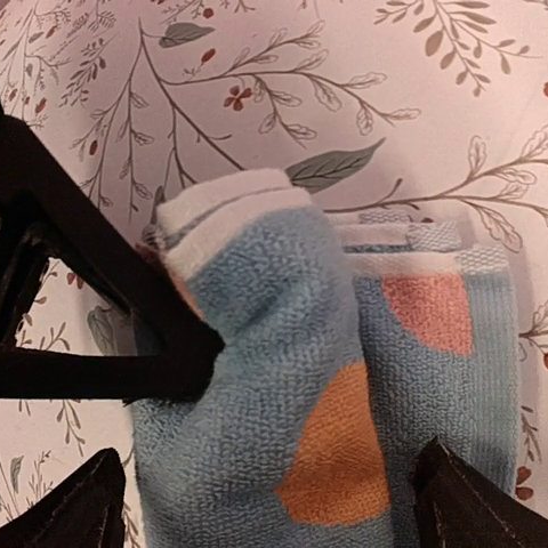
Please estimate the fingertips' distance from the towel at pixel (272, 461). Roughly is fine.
0.02 metres
